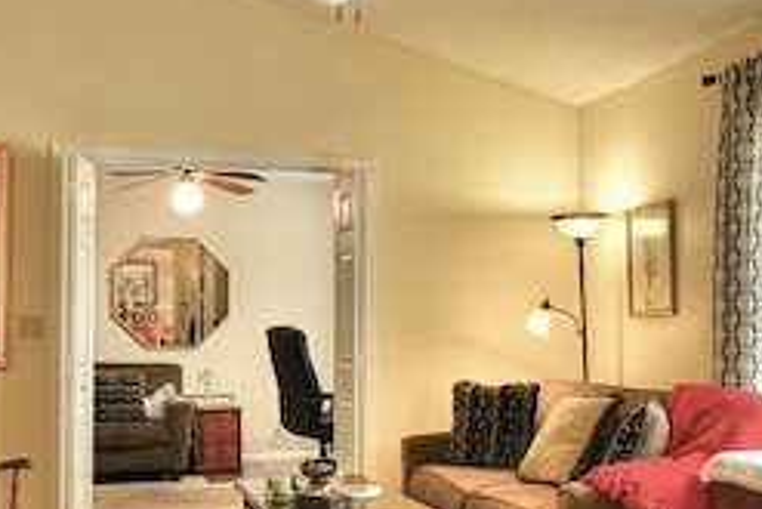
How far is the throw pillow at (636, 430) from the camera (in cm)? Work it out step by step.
Edges: (608, 438), (669, 437)
True span ≈ 24.5 cm
Span in the image = sqrt((669 - 608)^2 + (438 - 437)^2) = 61 px
Focal length ≈ 1100 px
Depth = focal length * true span / span in the image = 1100 * 24.5 / 61 = 441.8 cm
